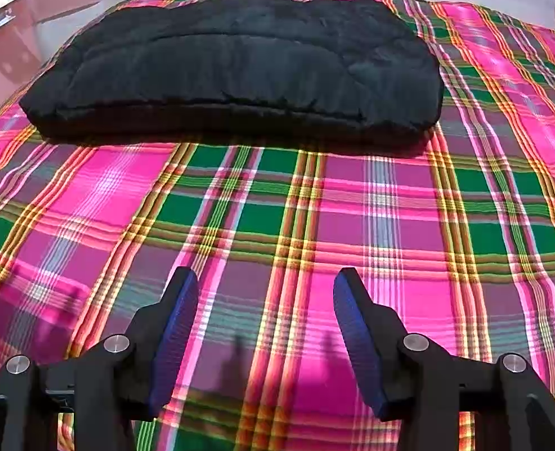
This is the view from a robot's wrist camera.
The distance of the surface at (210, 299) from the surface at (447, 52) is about 23.0 inches.
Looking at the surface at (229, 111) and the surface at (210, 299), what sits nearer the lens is the surface at (210, 299).
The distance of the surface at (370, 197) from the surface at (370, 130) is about 2.5 inches.
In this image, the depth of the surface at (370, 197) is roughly 12.2 inches.
